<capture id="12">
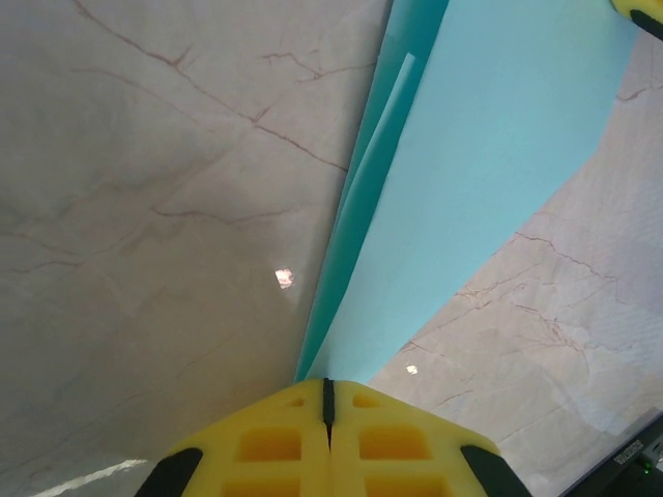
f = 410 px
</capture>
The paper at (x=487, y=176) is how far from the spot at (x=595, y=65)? Approximately 5.0 cm
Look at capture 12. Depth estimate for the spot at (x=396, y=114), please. Approximately 8.2 cm
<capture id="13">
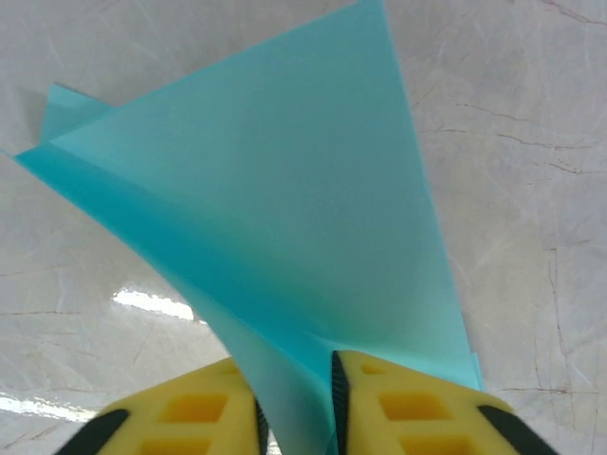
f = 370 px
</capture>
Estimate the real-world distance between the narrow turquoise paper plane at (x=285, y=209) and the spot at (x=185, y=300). Approximately 3.9 cm
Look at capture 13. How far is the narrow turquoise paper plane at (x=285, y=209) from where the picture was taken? Approximately 9.7 cm
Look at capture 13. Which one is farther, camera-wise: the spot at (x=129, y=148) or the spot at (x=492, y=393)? The spot at (x=492, y=393)
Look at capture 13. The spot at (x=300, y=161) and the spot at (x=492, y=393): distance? Approximately 10.6 cm
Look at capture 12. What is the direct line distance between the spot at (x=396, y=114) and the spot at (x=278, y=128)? Approximately 2.6 cm
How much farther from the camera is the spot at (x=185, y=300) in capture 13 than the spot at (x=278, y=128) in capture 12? 3.4 cm
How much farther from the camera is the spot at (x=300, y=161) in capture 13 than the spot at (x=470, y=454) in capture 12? 3.3 cm
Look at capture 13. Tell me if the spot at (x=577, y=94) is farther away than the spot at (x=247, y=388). Yep
